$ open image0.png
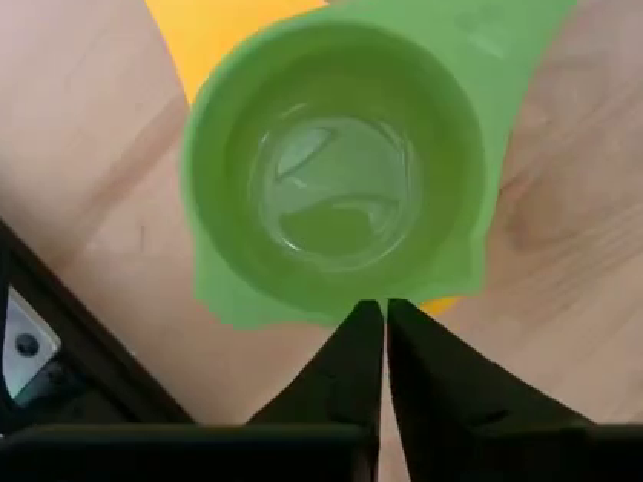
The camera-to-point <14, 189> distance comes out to 197 mm.
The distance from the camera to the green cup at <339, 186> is 156 mm.
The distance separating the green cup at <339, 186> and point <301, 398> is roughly 101 mm.
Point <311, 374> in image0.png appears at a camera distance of 69 mm.
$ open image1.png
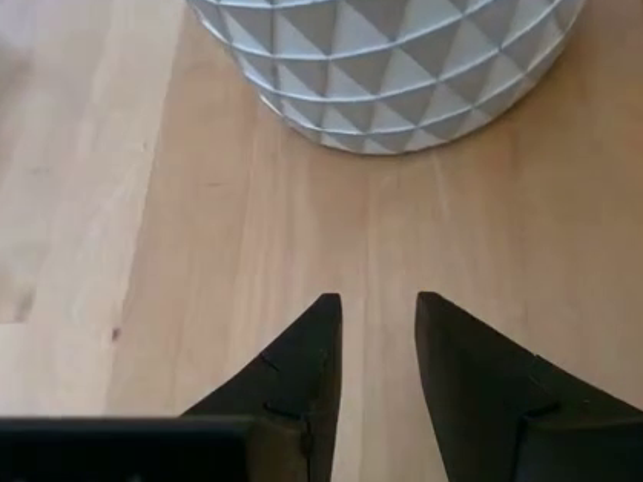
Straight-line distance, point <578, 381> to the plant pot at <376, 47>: 87 mm.
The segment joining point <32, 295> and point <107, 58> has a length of 119 mm.
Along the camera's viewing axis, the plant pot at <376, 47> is 120 mm out.
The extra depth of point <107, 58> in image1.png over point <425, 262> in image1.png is 91 mm.
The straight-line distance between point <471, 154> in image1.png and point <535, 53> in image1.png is 36 mm.
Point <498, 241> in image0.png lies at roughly 169 mm from the camera.
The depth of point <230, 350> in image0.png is 196 mm.
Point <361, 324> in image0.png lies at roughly 88 mm from the camera.
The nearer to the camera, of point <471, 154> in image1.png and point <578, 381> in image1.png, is point <578, 381> in image1.png.
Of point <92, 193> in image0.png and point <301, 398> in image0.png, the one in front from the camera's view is point <301, 398> in image0.png.
